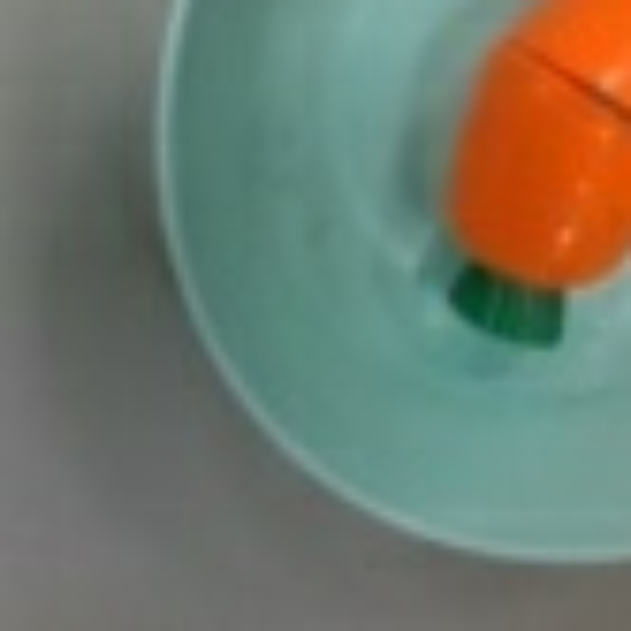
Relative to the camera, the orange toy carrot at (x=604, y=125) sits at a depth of 0.18 meters.
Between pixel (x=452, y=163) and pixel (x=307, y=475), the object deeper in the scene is pixel (x=307, y=475).
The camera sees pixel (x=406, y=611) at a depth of 0.24 meters.
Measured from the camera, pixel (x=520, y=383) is 0.22 meters away.
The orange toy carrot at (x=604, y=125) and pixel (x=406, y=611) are 0.11 meters apart.
